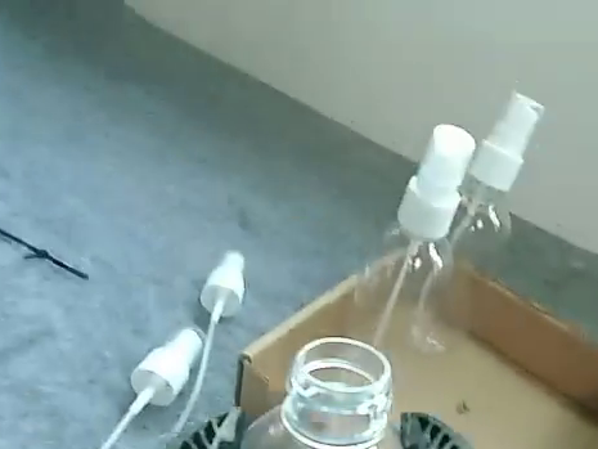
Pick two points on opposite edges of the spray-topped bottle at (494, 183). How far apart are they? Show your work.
Actual span: about 8.4 cm
Edge pixels: (472, 264), (519, 94)
Span in pixels = sqrt((519 - 472)^2 + (264 - 94)^2) = 176 px
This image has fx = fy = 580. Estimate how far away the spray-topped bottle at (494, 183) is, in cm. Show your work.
Distance = focal length * actual span / span in pixels = 580 * 8.4 / 176 = 27.7 cm
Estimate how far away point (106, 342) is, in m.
0.302
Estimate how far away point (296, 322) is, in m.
0.280
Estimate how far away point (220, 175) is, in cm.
44.2
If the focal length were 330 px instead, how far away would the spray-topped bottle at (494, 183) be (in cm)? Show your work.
Distance = focal length * actual span / span in pixels = 330 * 8.4 / 176 = 15.8 cm
